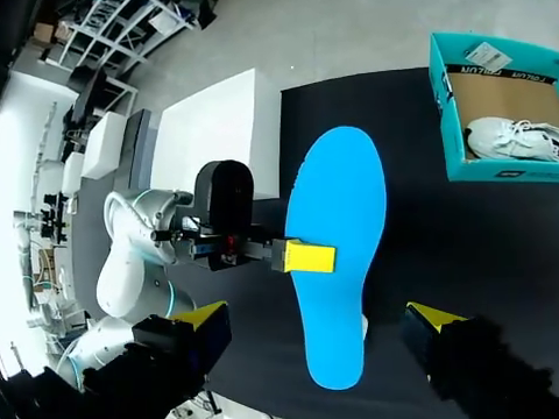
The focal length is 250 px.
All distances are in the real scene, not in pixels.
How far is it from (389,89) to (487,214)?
374mm

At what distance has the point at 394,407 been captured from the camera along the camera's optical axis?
41.4 centimetres

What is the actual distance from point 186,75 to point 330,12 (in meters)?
1.569

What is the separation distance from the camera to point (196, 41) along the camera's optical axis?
2291 millimetres

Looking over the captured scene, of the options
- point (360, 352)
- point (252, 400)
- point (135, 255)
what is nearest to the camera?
point (360, 352)

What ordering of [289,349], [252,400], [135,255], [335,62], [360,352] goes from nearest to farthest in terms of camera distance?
[360,352] → [135,255] → [289,349] → [252,400] → [335,62]

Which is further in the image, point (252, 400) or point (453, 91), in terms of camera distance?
point (252, 400)

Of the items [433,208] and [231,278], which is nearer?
[433,208]

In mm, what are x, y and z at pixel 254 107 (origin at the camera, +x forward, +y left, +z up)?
(507, 61, 224)

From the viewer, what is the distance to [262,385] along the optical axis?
23.51 inches

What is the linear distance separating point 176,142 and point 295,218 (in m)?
0.637

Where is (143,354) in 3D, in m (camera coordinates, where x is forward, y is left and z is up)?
(0.065, 0.050, -0.049)

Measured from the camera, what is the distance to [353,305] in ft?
0.625

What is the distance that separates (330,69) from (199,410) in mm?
3237

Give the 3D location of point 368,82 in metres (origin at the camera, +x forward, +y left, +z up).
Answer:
(0.527, -0.212, 0.326)

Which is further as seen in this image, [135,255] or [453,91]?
[453,91]

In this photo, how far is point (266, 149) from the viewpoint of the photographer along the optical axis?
21.89 inches

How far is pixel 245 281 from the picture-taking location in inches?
25.36

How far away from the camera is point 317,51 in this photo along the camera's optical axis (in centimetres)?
148.3

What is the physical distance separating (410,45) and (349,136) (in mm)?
1587

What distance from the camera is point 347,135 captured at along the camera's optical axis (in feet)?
0.676

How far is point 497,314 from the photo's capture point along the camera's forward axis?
33.5 cm

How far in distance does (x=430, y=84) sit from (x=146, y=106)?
3.130m
